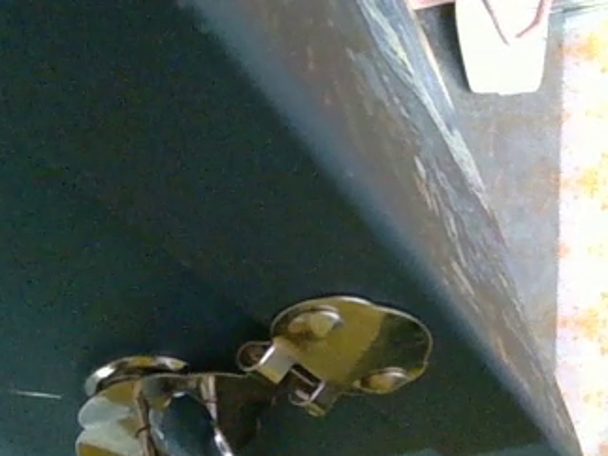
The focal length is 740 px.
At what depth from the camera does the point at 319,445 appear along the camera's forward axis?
10.1cm

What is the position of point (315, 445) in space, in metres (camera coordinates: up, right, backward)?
(-0.030, 0.002, -0.101)

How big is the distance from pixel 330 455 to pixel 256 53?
7.1 centimetres

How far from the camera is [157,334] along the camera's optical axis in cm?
7.4

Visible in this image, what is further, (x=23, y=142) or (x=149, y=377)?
(x=149, y=377)

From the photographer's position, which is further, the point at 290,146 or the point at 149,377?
the point at 149,377

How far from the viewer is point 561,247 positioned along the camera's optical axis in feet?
2.453

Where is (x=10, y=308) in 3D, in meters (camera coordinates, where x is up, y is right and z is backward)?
(-0.008, -0.028, -0.069)

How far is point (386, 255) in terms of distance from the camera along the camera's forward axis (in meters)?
0.065

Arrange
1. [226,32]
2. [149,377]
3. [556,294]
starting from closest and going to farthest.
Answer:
[226,32] < [149,377] < [556,294]

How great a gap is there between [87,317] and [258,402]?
2.3cm

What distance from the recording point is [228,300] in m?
0.068

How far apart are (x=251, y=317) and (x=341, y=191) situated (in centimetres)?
1.9

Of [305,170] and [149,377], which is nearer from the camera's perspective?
[305,170]

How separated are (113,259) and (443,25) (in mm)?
389

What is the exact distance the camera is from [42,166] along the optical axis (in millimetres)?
54

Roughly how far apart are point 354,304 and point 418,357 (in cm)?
1.3

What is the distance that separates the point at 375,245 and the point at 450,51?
1.293 feet

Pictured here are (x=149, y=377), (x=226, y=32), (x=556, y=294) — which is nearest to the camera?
(x=226, y=32)

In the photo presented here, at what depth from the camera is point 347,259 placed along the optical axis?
65 mm

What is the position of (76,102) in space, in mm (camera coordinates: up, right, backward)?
(8, -15, -49)

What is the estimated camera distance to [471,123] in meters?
0.467

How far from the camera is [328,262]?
0.213 feet
